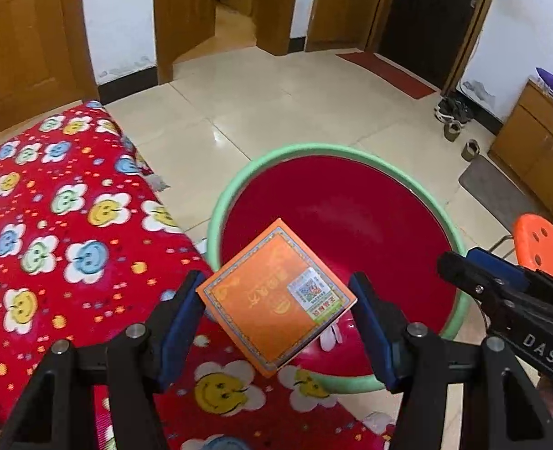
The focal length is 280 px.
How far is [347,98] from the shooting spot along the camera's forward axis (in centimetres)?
147.9

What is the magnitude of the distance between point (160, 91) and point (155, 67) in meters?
0.138

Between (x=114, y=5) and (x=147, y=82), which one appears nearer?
(x=114, y=5)

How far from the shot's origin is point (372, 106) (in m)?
1.466

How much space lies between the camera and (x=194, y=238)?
33.23 inches

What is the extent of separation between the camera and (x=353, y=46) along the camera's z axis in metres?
2.105

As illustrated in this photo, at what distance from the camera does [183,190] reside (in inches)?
37.47

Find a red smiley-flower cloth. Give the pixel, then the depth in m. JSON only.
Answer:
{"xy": [47, 230], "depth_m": 0.176}

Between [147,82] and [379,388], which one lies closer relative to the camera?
[379,388]

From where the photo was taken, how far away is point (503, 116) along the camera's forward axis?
1.459 meters

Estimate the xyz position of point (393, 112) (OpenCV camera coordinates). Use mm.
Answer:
(699, -658, 1466)

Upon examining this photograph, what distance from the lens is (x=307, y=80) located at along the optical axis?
155.9cm

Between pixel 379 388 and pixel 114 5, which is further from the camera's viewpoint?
pixel 114 5

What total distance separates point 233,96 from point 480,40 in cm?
184.8

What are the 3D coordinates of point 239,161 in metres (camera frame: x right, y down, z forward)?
(-0.146, -0.243, 1.061)

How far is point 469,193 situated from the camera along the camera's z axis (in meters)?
1.117

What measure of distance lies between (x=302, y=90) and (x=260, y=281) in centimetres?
158.4

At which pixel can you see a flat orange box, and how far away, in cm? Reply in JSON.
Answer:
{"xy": [275, 295], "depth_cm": 9.2}

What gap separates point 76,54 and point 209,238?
4.572ft
